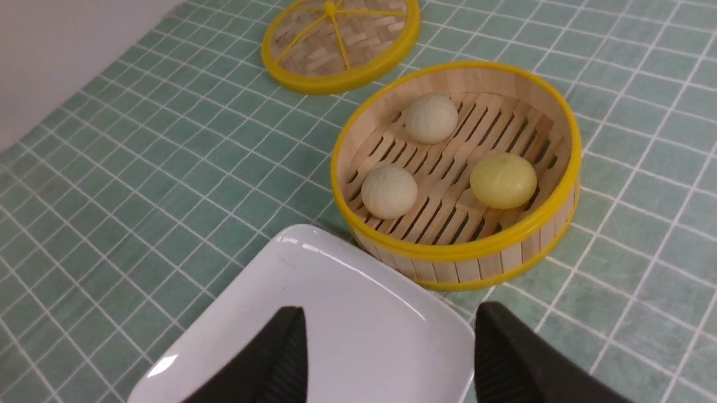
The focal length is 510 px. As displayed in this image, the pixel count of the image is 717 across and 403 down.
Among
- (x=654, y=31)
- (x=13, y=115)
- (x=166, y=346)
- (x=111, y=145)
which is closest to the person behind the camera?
(x=166, y=346)

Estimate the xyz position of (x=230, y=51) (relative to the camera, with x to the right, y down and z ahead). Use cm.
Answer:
(-21.7, -24.9, 79.3)

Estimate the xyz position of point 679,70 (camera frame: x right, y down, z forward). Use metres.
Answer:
(0.322, -0.146, 0.530)

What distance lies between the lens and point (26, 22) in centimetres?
76.3

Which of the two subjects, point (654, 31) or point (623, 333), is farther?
point (654, 31)

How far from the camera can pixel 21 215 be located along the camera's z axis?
68.3cm

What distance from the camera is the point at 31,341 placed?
1.783ft

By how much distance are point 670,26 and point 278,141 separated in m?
0.470

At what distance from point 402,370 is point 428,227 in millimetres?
130

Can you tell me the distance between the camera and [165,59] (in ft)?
2.727

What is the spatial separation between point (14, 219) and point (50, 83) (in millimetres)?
259

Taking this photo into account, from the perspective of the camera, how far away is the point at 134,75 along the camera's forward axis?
32.53 inches

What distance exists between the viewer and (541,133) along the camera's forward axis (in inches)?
19.15

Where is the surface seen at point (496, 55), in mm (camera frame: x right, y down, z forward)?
(154, -190, 621)

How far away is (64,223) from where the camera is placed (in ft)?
2.124

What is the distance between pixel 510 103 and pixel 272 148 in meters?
0.287

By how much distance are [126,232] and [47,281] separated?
10.4 cm

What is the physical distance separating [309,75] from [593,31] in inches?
13.75

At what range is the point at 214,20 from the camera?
0.864 m

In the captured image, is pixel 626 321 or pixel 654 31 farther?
pixel 654 31

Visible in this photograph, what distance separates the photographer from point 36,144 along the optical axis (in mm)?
781

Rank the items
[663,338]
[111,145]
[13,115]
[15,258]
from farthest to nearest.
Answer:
[13,115] > [111,145] > [15,258] > [663,338]

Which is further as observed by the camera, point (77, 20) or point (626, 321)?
point (77, 20)
